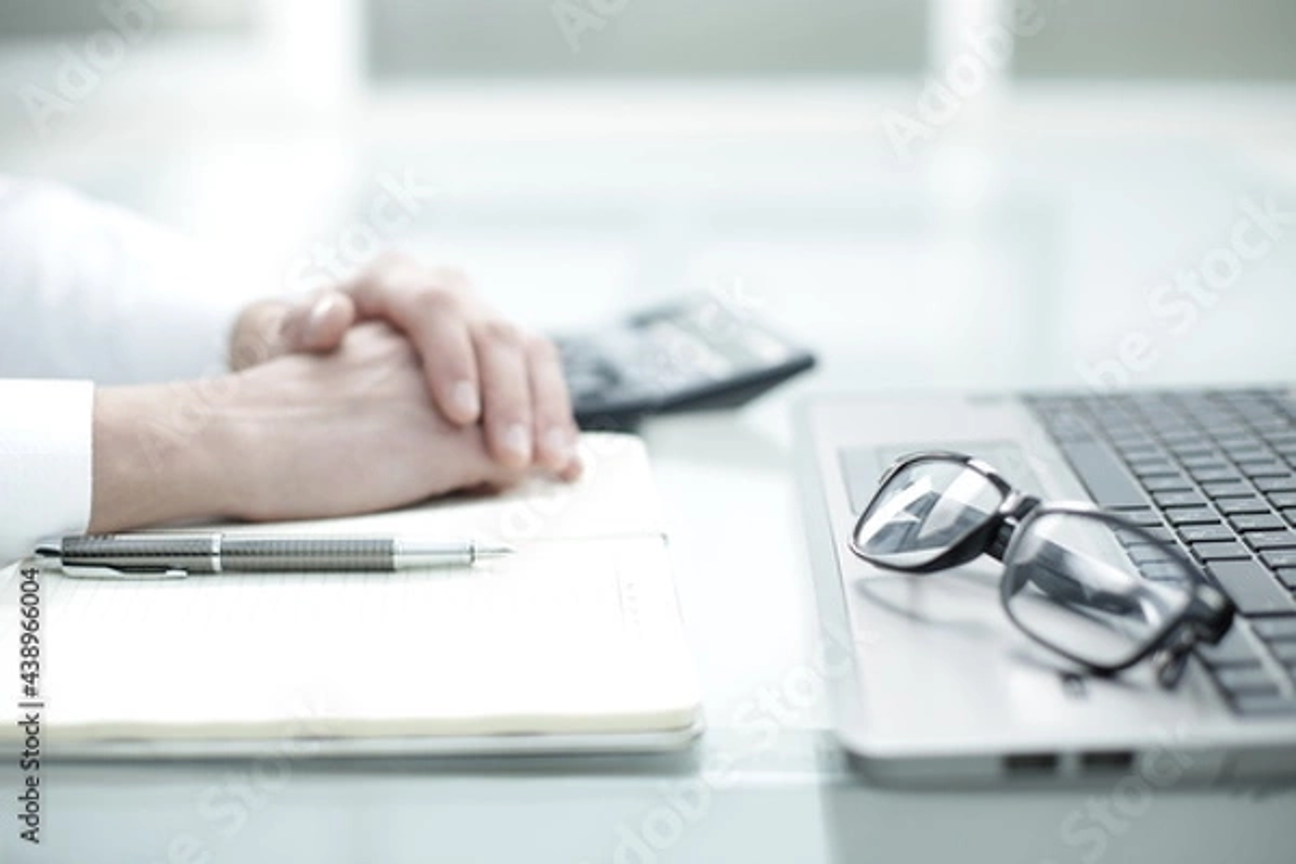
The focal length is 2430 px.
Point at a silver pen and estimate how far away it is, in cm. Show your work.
Pixel: (258, 554)
Endpoints: (37, 554), (508, 554)
Apparent size = 508 − 37 = 471 px
Actual size ≈ 14.4 cm
Depth = focal length × actual size / apparent size = 2430 × 14.4 / 471 = 74.3 cm
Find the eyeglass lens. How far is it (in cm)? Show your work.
Pixel: (1091, 588)
Endpoints: (1005, 560), (1180, 614)
Apparent size = √((1180 − 1005)² + (614 − 560)²) = 183 px
Actual size ≈ 5.1 cm
Depth = focal length × actual size / apparent size = 2430 × 5.1 / 183 = 67.7 cm
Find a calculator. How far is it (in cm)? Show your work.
Pixel: (675, 361)
Endpoints: (567, 379), (808, 351)
Apparent size = √((808 − 567)² + (379 − 351)²) = 243 px
Actual size ≈ 9.6 cm
Depth = focal length × actual size / apparent size = 2430 × 9.6 / 243 = 96.0 cm
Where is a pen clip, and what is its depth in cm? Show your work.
Pixel: (119, 573)
Endpoints: (63, 571), (186, 575)
Apparent size = √((186 − 63)² + (575 − 571)²) = 123 px
Actual size ≈ 3.8 cm
Depth = focal length × actual size / apparent size = 2430 × 3.8 / 123 = 75.1 cm
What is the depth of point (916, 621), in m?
0.691
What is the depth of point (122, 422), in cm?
79.4
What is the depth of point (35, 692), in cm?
66.0
